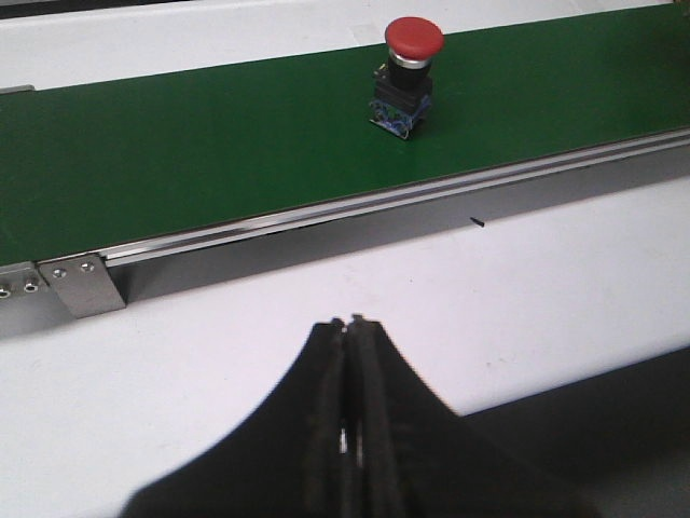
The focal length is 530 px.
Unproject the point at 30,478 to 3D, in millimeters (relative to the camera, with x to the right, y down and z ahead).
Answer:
(-181, 140, 305)

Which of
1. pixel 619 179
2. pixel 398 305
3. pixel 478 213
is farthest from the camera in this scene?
pixel 619 179

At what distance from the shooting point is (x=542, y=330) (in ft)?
1.26

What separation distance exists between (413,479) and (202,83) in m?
0.39

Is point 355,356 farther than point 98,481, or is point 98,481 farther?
point 98,481

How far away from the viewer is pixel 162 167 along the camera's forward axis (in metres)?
0.35

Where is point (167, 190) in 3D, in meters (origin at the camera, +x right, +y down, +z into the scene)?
(-0.115, -0.029, 0.344)

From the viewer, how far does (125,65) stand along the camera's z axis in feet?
1.67

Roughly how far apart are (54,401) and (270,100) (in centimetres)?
24.8

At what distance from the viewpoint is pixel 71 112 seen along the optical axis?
0.38m

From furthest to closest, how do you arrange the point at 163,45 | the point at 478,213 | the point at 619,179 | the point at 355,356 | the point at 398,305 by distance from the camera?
the point at 163,45, the point at 619,179, the point at 478,213, the point at 398,305, the point at 355,356

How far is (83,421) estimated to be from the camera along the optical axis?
12.82 inches

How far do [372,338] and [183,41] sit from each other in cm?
51.0

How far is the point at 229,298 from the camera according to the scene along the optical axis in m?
0.38

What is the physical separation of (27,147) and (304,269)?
20.4cm

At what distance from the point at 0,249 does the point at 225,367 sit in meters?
0.15

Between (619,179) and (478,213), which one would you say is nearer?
(478,213)

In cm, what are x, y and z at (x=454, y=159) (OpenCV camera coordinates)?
(7.7, -5.4, 37.7)

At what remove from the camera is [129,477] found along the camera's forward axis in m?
0.31

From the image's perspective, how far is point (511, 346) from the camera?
14.73 inches

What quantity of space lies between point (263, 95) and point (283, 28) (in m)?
0.20

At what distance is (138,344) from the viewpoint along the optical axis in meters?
0.35

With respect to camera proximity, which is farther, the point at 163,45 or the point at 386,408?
the point at 163,45
